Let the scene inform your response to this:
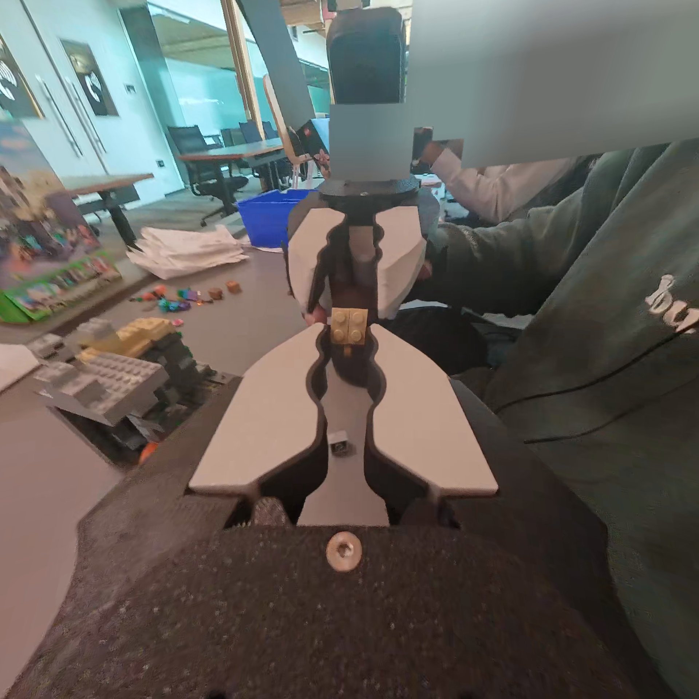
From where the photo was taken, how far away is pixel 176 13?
4.571m

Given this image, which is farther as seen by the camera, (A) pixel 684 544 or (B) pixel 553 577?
(A) pixel 684 544

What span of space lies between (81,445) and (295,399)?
0.328m

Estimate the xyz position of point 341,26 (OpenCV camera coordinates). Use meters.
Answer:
(-0.004, -0.172, 0.156)

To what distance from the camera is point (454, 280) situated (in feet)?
1.084

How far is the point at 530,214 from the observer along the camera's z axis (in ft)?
1.130

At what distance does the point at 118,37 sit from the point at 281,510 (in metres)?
7.264

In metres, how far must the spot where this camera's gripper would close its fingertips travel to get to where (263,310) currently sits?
0.363

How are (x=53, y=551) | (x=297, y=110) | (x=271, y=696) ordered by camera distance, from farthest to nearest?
1. (x=297, y=110)
2. (x=53, y=551)
3. (x=271, y=696)

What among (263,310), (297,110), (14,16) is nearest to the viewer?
(263,310)

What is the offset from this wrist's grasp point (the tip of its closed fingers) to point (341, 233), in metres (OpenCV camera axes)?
(-0.004, -0.063, 0.038)

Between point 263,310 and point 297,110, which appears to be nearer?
point 263,310

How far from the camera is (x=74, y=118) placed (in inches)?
156.33

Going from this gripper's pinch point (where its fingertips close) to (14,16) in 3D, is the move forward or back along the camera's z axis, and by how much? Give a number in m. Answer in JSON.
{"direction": "forward", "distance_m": 3.202}

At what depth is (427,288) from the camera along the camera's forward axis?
327 millimetres

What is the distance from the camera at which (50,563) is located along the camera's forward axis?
0.681 feet

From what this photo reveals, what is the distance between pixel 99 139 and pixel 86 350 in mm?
6096

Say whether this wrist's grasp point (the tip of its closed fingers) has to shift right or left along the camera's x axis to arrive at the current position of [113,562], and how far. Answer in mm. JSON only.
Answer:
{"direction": "left", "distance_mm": 39}

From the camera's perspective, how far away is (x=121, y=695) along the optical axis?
1.40 inches

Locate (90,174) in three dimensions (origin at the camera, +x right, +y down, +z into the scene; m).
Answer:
(-3.697, -2.506, 4.192)

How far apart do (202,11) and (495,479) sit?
7917mm

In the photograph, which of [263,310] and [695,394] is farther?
[263,310]

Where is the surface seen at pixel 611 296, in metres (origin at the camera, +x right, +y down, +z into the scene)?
(0.161, -0.032, 0.180)

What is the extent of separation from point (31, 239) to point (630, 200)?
0.769 m

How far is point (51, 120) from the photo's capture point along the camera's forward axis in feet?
12.329

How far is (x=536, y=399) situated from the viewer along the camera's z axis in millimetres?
204

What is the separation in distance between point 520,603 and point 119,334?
319 mm
